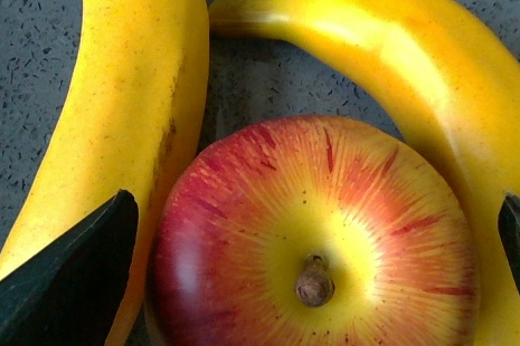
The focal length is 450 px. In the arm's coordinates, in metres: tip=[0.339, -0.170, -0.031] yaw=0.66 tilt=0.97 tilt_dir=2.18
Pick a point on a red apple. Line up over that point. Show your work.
Red apple: at (312, 251)
Where the gripper would land: (312, 207)
Gap right in the picture ≈ -0.002 m
Gap up in the picture ≈ -0.011 m
Picture right, in the arm's axes = (cos(yaw), sin(yaw)) = (cos(0.66), sin(0.66)) = (0.790, 0.613)
Picture up, in the arm's axes = (-sin(yaw), cos(yaw)) = (-0.613, 0.790)
Move = gap right × picture right + gap up × picture up = -0.002 × (0.790, 0.613) + (-0.011) × (-0.613, 0.790) = (0.005, -0.010) m
New position = tip + move = (0.339, -0.170) + (0.005, -0.010) = (0.344, -0.180) m
Length of the move = √(0.005² + (-0.010)²) = 0.011 m
Lined up to begin with (within 0.02 m)? 0.011 < 0.02, so yes
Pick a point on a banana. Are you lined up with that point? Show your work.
Banana: at (459, 96)
Where the gripper would land: (312, 207)
Gap right in the picture ≈ 0.044 m
Gap up in the picture ≈ 0.035 m
Picture right, in the arm's axes = (cos(yaw), sin(yaw)) = (cos(0.66), sin(0.66)) = (0.790, 0.613)
Picture up, in the arm's axes = (-sin(yaw), cos(yaw)) = (-0.613, 0.790)
Move = gap right × picture right + gap up × picture up = 0.044 × (0.790, 0.613) + 0.035 × (-0.613, 0.790) = (0.013, 0.055) m
New position = tip + move = (0.339, -0.170) + (0.013, 0.055) = (0.352, -0.115) m
Length of the move = √(0.013² + 0.055²) = 0.057 m
Lined up (within 0.02 m)? 0.057 ≥ 0.02, so no
